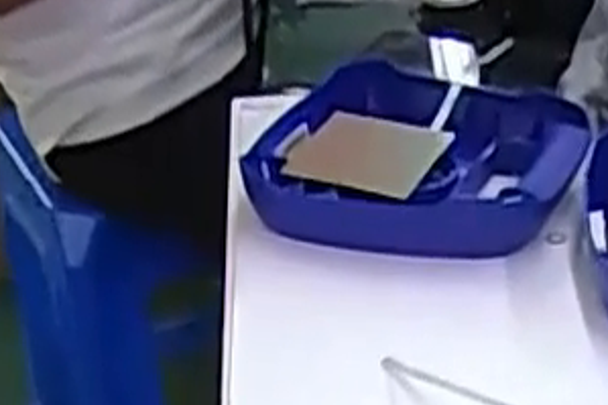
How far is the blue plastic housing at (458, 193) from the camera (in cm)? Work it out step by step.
Endpoints: (262, 134), (563, 196)
Physical size: about 18.7 cm
Size in pixels = sqrt((563 - 262)^2 + (196 - 134)^2) = 307 px
Focal length: about 1330 px
Distance = focal length * physical size / size in pixels = 1330 * 18.7 / 307 = 81.0 cm
